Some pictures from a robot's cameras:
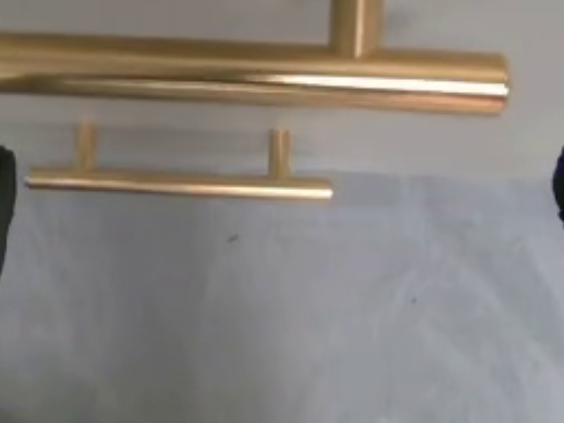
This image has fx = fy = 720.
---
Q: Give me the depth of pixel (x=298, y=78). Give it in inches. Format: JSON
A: {"estimate_in": 5.6}
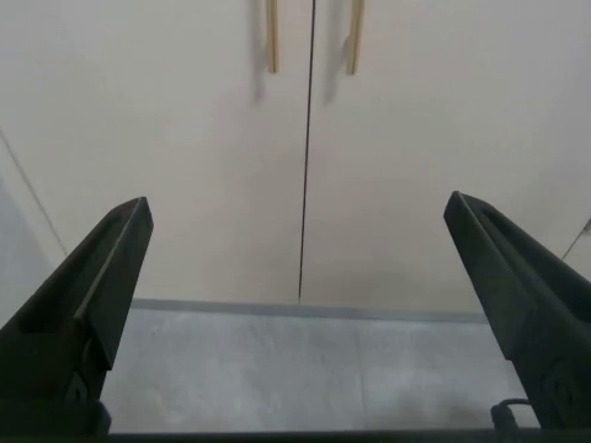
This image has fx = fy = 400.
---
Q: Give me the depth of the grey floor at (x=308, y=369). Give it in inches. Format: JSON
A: {"estimate_in": 28.9}
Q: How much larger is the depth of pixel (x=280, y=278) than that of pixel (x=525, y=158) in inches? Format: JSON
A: {"estimate_in": 5.8}
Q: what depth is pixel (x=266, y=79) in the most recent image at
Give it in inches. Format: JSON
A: {"estimate_in": 16.8}
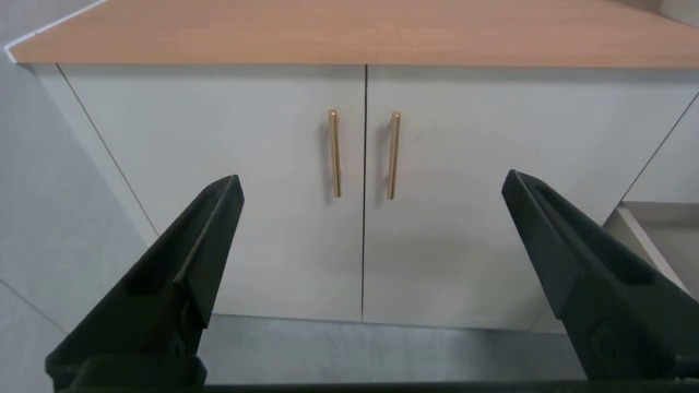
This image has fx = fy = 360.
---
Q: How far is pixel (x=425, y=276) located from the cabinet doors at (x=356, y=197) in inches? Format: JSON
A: {"estimate_in": 10.0}
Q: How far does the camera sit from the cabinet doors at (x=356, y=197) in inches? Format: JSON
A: {"estimate_in": 21.7}
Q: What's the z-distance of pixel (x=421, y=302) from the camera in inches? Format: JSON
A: {"estimate_in": 30.3}
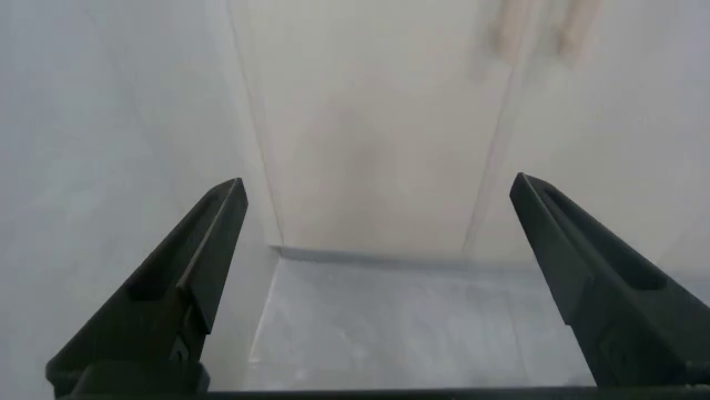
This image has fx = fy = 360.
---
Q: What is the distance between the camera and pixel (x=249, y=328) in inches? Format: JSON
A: {"estimate_in": 27.9}
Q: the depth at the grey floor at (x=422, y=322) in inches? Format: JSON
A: {"estimate_in": 30.7}
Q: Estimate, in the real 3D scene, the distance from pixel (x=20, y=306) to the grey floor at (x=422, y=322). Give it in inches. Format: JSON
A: {"estimate_in": 26.6}
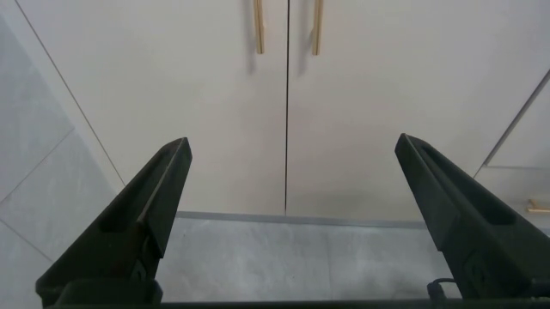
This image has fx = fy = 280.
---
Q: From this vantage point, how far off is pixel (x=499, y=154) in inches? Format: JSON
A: {"estimate_in": 21.1}
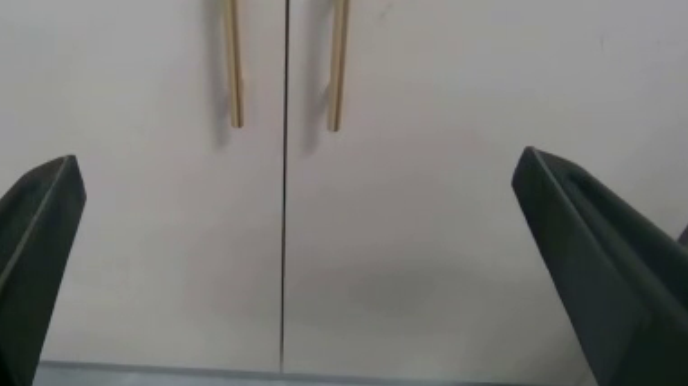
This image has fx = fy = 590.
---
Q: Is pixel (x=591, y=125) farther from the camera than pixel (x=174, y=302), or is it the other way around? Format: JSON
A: {"estimate": "pixel (x=174, y=302)"}
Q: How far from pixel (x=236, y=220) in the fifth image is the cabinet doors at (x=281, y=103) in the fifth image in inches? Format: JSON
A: {"estimate_in": 17.5}
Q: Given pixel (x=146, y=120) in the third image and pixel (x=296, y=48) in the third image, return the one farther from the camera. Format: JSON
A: {"estimate": "pixel (x=146, y=120) in the third image"}
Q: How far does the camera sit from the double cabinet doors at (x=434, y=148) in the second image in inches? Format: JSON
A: {"estimate_in": 19.4}
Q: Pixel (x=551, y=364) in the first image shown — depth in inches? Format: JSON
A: {"estimate_in": 22.1}
